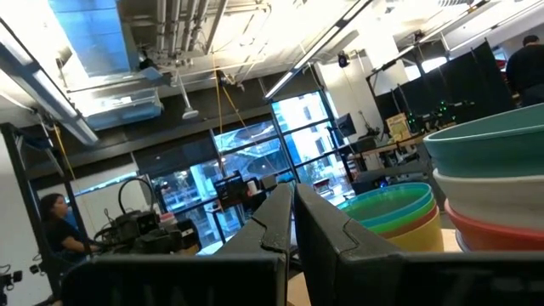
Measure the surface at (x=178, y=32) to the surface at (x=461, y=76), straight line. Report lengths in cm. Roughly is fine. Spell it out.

Three hundred three centimetres

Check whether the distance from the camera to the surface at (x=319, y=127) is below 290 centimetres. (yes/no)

No

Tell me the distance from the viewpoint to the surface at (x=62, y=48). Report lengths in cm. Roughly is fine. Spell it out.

Two hundred seventy-eight centimetres

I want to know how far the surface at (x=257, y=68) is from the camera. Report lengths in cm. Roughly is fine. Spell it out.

Four hundred fifty-two centimetres

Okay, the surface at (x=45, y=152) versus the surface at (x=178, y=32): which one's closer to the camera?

The surface at (x=45, y=152)

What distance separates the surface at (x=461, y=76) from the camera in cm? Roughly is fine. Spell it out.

Two hundred seventy-two centimetres

